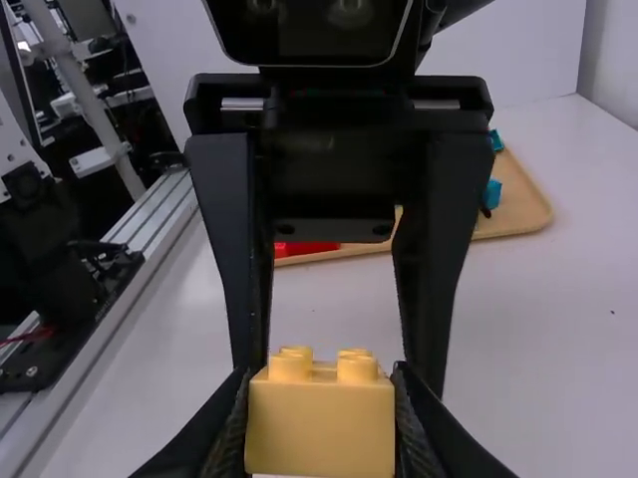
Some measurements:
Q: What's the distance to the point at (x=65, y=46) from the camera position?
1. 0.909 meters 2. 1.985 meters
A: 1
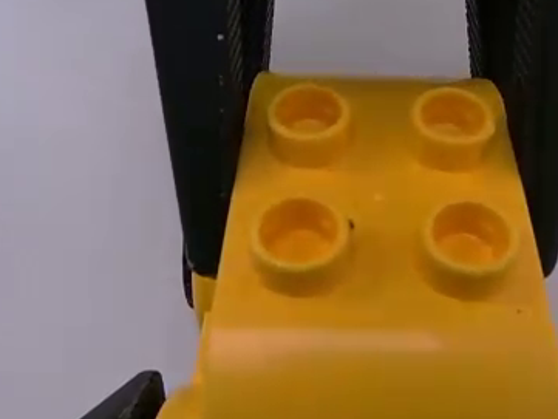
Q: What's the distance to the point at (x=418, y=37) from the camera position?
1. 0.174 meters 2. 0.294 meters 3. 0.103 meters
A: 1
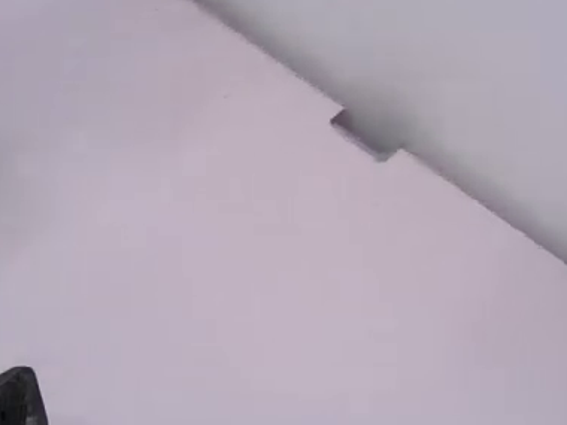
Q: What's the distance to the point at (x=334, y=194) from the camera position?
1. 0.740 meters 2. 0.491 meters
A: 2
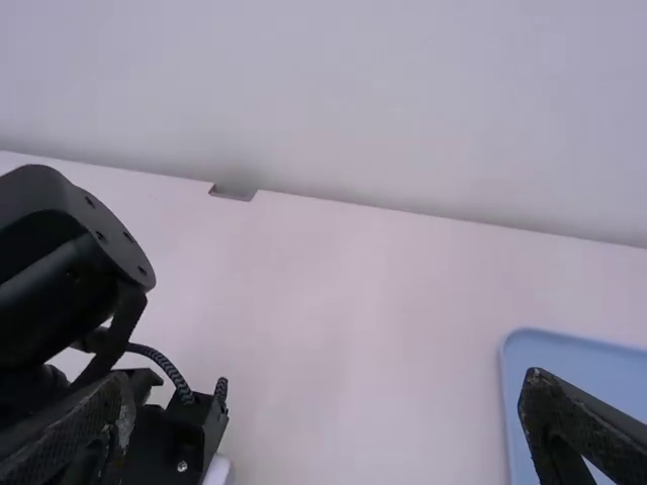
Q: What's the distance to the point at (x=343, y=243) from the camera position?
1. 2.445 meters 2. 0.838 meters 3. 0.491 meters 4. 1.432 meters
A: 3
